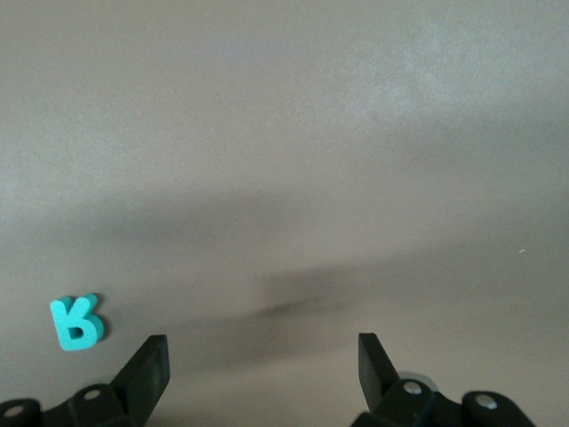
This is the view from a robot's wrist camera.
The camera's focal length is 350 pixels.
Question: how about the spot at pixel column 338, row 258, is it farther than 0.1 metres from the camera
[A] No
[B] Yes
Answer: [B] Yes

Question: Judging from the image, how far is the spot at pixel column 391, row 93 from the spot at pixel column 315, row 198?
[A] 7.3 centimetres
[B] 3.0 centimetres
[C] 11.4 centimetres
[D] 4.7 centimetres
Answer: [A] 7.3 centimetres

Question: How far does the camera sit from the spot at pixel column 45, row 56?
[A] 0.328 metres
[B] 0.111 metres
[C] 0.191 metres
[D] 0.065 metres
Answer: [C] 0.191 metres

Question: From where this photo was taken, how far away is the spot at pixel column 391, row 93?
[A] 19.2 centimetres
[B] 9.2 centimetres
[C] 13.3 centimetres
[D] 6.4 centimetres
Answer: [A] 19.2 centimetres

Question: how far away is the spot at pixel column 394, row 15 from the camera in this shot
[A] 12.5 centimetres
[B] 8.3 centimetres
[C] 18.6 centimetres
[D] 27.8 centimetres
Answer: [C] 18.6 centimetres

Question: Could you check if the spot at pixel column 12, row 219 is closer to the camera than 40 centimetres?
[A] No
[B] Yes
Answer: [B] Yes

